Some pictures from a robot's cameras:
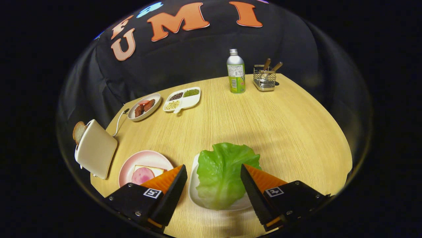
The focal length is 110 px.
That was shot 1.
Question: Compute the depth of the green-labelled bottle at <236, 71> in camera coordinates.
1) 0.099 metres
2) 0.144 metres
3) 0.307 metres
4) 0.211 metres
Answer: 3)

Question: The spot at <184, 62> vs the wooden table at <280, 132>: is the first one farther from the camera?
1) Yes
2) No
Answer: 1)

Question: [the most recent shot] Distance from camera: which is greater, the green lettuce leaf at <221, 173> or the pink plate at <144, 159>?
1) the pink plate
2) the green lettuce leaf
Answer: 1)

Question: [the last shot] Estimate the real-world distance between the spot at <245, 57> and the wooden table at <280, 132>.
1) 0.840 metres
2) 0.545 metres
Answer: 2)

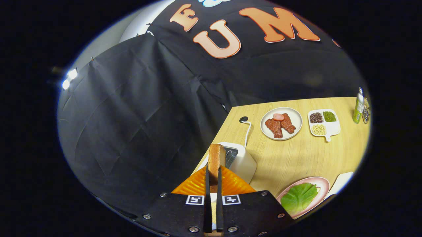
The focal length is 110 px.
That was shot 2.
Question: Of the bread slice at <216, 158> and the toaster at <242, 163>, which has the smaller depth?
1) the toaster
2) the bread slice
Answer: 2)

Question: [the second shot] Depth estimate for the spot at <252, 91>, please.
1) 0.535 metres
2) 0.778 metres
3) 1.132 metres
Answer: 2)

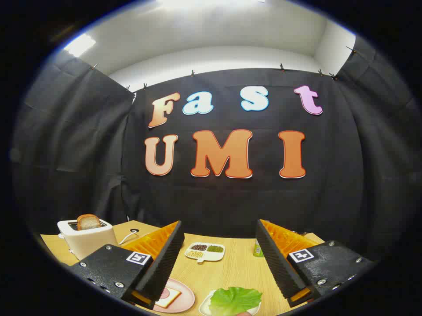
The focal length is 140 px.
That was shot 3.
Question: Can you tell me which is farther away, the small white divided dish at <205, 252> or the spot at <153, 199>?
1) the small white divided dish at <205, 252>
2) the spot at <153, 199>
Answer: 2)

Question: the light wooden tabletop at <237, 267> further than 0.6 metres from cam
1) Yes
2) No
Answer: 2)

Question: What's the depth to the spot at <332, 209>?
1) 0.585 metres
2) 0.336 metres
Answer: 1)

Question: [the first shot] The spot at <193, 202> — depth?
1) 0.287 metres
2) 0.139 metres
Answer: 2)

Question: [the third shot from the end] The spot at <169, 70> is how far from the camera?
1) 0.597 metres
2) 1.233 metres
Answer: 1)

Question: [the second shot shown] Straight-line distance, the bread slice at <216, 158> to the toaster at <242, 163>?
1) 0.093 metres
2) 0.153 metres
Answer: 2)

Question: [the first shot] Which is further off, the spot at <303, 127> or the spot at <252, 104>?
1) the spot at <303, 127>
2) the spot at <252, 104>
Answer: 2)

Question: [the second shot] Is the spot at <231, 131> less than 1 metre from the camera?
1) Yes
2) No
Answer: 1)

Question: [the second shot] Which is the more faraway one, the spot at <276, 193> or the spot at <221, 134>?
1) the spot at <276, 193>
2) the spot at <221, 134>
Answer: 2)

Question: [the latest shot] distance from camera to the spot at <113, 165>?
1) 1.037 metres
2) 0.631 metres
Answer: 1)

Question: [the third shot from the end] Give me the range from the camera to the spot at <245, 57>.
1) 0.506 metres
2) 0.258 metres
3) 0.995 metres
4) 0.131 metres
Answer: 1)

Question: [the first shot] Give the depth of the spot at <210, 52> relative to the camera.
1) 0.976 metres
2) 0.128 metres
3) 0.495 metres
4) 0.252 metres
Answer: 3)

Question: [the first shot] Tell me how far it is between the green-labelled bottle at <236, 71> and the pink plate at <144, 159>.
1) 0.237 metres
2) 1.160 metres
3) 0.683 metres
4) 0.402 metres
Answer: 4)

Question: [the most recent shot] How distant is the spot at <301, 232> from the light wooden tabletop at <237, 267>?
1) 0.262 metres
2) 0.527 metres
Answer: 2)

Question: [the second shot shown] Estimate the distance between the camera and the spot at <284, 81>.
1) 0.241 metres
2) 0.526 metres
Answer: 2)

